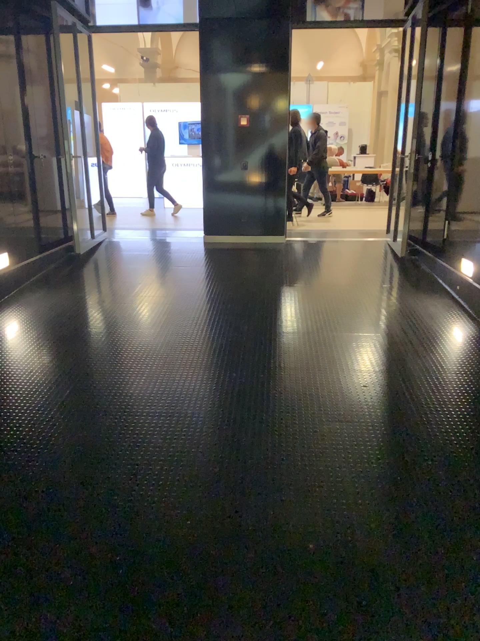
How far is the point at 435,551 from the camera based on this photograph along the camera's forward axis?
1.96 m

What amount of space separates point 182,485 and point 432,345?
2167 millimetres

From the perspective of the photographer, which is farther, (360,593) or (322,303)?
(322,303)

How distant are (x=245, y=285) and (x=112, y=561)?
10.9 feet

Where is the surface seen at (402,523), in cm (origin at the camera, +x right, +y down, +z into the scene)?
(64, 81, 210)

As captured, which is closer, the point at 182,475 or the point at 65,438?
the point at 182,475

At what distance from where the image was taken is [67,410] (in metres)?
2.92

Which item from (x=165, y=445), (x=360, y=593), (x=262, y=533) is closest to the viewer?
(x=360, y=593)

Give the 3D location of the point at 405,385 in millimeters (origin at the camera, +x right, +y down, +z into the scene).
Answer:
(981, 400, 3184)

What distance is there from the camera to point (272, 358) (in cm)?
355

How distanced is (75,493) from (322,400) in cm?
141

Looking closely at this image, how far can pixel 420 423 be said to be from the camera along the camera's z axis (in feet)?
9.14

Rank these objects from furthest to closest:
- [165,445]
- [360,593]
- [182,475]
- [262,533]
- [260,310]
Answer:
[260,310], [165,445], [182,475], [262,533], [360,593]

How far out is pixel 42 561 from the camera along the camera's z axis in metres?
1.93

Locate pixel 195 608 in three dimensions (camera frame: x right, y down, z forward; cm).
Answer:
(-15, 95, 174)

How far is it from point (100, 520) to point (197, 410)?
3.00ft

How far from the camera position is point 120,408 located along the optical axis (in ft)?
9.69

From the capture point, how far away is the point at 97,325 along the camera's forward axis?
13.5ft

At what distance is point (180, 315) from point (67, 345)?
0.94 meters

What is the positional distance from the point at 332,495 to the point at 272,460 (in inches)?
13.7

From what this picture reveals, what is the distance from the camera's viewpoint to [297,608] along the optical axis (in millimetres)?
1742

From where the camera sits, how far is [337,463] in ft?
8.13

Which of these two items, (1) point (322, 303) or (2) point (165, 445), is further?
(1) point (322, 303)
